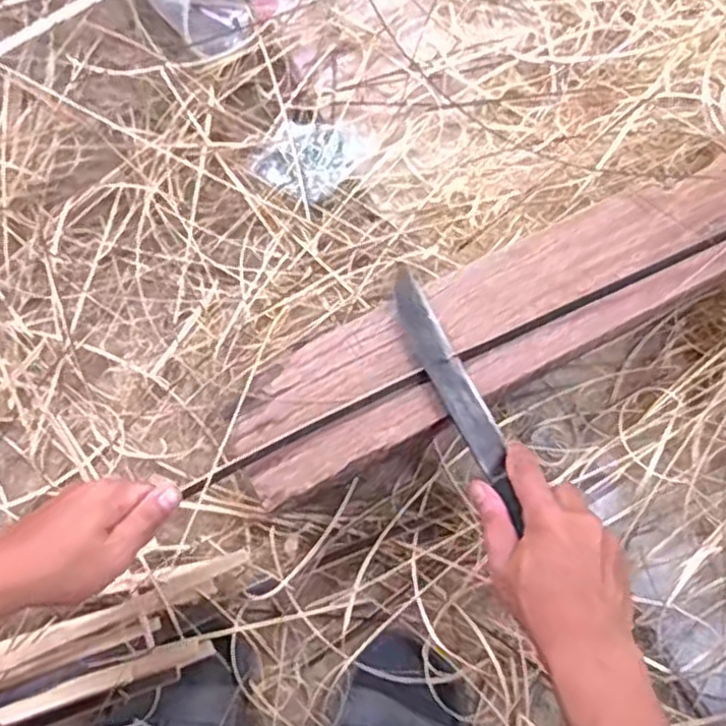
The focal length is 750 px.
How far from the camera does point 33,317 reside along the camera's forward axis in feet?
2.391

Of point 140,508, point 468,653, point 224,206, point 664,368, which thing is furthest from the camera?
point 224,206

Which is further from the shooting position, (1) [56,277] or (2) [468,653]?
(1) [56,277]

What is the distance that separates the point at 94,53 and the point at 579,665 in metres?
0.721

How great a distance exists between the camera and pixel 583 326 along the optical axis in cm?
60.9

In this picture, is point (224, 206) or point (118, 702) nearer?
point (118, 702)

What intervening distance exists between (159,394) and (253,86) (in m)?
0.341

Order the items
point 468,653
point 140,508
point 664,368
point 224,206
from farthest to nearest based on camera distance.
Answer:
point 224,206 → point 664,368 → point 468,653 → point 140,508

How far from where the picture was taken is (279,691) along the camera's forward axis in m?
0.611

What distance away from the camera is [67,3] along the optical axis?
787mm

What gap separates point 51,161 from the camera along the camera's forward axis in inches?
29.61

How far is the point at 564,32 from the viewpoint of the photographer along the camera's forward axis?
813 mm

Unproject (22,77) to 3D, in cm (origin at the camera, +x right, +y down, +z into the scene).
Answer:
(-33.6, -28.2, 76.7)

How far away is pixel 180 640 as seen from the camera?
0.602 metres

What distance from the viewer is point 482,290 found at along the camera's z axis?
61.8cm

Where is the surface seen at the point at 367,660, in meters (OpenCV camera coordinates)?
(0.004, 0.245, 0.621)

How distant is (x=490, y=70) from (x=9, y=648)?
0.705 metres

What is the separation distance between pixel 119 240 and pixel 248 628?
0.381 m

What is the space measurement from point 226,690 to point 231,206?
17.37 inches

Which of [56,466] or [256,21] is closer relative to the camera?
[56,466]

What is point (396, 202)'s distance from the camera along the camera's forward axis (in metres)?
0.746

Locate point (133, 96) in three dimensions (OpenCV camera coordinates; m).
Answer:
(-0.230, -0.270, 0.777)

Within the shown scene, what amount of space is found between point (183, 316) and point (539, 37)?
48.6 centimetres
